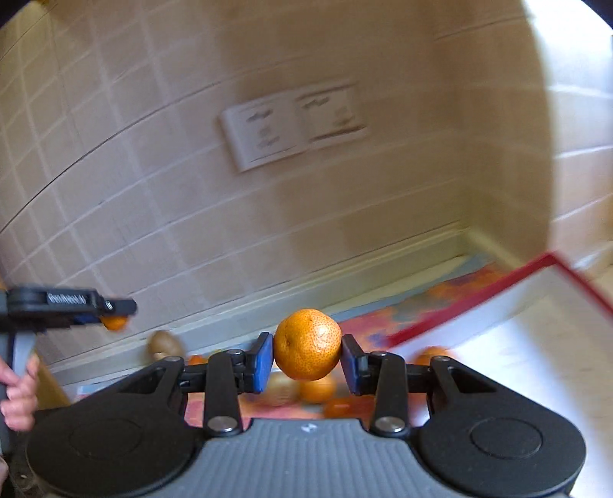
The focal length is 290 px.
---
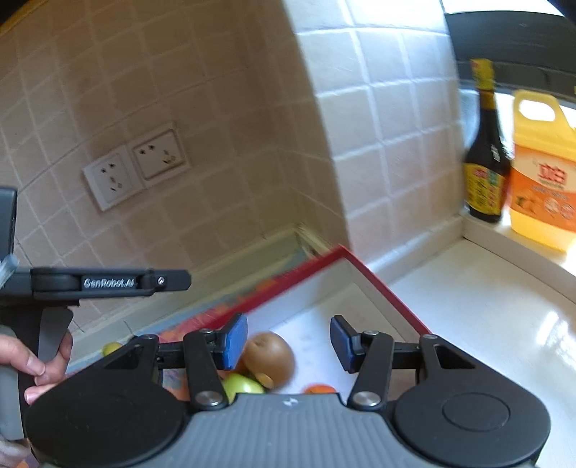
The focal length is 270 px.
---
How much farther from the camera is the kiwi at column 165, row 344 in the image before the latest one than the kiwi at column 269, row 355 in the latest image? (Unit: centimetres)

12.9 centimetres

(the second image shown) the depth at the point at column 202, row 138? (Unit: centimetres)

39.8 centimetres

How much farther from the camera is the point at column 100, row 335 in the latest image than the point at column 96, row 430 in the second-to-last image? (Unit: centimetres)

40.0 centimetres

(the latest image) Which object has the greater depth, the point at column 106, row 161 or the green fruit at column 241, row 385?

the point at column 106, row 161

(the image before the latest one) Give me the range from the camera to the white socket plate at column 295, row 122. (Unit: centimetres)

32.3 centimetres

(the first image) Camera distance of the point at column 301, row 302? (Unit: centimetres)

43.9 centimetres

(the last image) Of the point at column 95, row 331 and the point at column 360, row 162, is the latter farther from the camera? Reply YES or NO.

NO

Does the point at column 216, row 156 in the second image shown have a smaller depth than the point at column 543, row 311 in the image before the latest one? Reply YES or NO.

NO

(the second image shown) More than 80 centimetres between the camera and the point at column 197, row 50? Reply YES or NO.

NO

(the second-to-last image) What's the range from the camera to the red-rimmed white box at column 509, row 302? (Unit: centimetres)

25.5 centimetres

